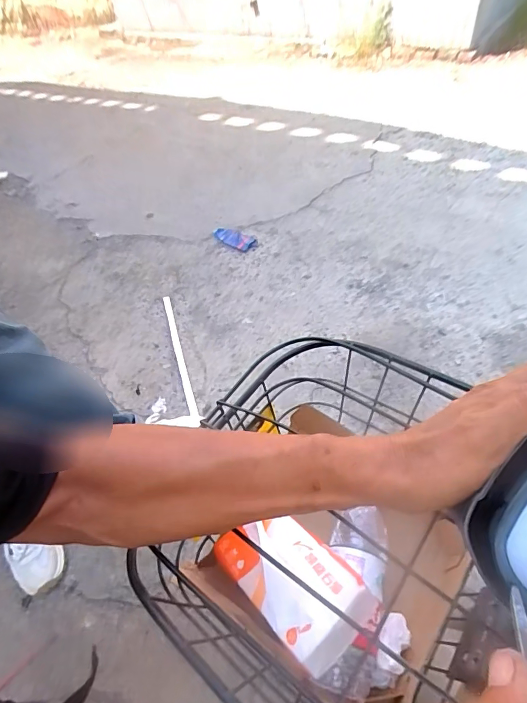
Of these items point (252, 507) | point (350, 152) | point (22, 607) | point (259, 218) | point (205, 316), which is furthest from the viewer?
point (350, 152)

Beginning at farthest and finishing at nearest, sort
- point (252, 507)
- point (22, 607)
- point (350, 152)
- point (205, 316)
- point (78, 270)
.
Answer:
point (350, 152) > point (78, 270) > point (205, 316) > point (22, 607) > point (252, 507)

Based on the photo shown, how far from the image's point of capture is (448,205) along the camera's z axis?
6.218 ft

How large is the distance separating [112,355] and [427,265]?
4.062ft

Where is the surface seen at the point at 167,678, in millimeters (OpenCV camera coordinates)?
(-190, 651, 834)

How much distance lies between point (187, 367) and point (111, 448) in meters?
1.065

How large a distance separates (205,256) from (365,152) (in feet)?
3.868

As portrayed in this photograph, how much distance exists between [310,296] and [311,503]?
1.294 m

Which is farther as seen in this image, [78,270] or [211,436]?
[78,270]

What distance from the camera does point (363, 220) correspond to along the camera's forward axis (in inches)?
75.50

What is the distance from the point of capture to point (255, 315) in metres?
1.516

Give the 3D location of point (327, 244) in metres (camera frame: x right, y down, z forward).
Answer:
(0.274, -0.459, 1.806)

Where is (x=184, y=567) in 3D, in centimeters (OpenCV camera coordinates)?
(-8.7, 23.7, 45.9)

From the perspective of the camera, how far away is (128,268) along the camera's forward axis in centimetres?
174.6

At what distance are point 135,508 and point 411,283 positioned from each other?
151.1 centimetres

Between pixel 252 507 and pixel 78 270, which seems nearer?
pixel 252 507

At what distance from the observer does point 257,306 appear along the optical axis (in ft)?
5.053

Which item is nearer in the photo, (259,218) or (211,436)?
(211,436)

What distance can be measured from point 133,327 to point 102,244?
1.895 feet

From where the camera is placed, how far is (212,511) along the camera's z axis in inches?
11.47

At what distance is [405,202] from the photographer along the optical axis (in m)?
1.994

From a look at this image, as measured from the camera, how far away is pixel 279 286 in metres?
1.618

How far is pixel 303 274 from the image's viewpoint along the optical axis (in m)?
1.619
